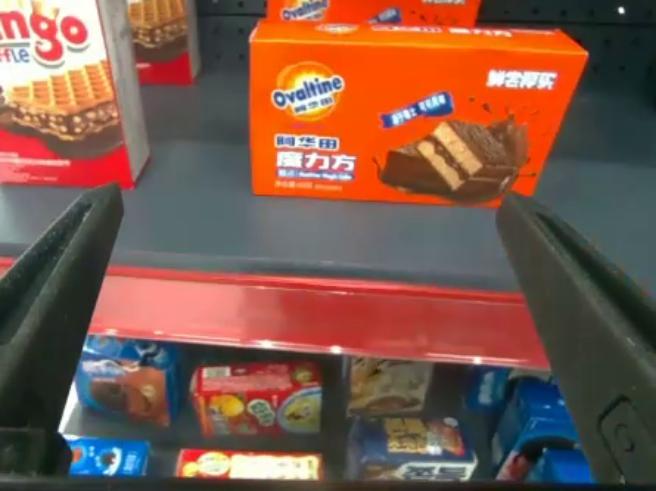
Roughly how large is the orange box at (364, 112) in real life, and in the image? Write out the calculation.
True size: about 16.6 cm
Endpoints: (251, 108), (561, 120)
Size in pixels = sqrt((561 - 251)^2 + (120 - 108)^2) = 310 px
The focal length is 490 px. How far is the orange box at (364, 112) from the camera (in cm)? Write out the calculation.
Depth = focal length * true size / size in pixels = 490 * 16.6 / 310 = 26.2 cm
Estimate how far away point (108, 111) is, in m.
0.280
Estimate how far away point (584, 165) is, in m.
0.341
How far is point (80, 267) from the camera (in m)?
0.096
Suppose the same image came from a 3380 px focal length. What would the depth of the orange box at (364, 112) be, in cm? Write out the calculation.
Depth = focal length * true size / size in pixels = 3380 * 16.6 / 310 = 181.0 cm
